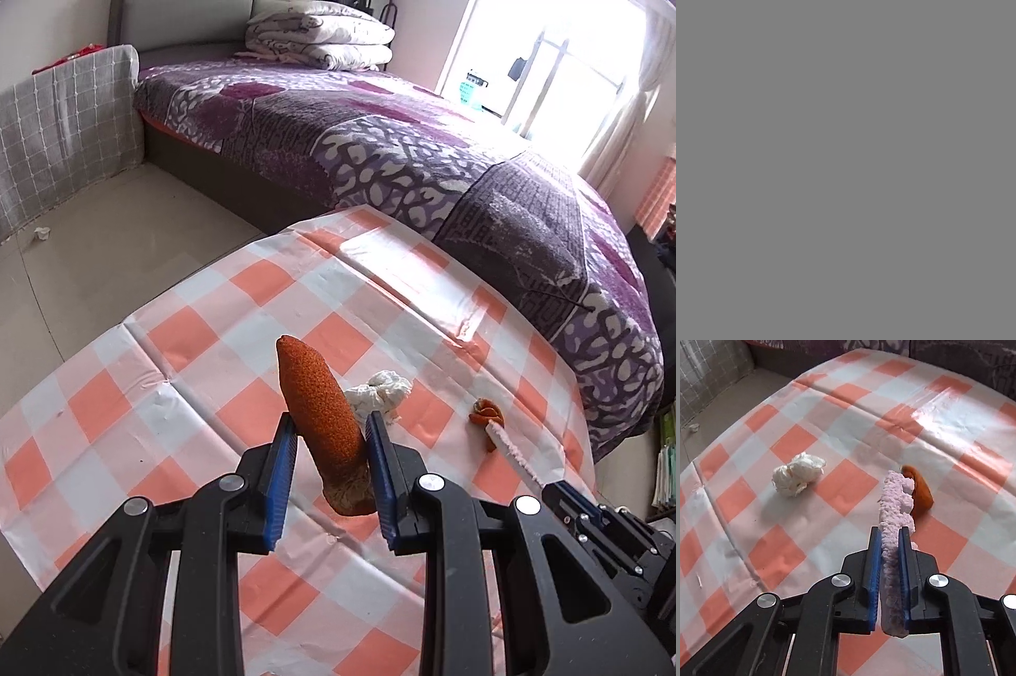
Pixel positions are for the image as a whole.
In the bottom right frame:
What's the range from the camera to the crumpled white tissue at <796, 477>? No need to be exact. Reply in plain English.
0.26 meters or so.
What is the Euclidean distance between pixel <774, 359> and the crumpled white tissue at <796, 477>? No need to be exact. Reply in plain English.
The distance is about 0.96 meters.
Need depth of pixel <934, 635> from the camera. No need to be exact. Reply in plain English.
Depth: 0.17 meters.
